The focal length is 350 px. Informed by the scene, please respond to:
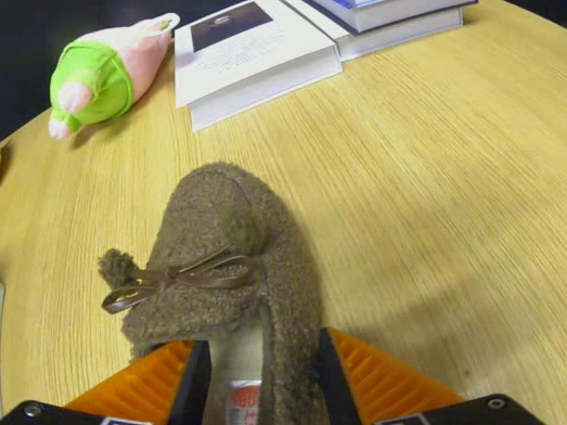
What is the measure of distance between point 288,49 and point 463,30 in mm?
205

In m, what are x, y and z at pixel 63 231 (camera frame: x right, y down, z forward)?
(-0.230, 0.027, 0.323)

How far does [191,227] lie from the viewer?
0.612 ft

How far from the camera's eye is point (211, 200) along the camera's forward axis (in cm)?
19.6

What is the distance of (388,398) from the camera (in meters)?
0.091

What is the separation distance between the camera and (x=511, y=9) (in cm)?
31.6

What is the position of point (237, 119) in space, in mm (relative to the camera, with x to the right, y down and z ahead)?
(-44, -103, 334)

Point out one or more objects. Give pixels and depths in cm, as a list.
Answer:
- fuzzy brown shoe (226,295): 15.1 cm
- table (515,196): 19.4 cm

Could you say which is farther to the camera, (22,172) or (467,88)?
(22,172)

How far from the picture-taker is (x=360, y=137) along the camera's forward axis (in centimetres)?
26.9

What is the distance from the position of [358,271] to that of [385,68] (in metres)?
0.234

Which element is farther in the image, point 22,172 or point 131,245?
point 22,172

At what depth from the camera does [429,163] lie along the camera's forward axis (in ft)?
0.762

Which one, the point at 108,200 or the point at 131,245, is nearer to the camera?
the point at 131,245

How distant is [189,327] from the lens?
139 millimetres

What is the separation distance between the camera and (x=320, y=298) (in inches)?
7.85

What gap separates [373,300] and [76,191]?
34.1cm

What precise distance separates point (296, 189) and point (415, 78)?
0.169m
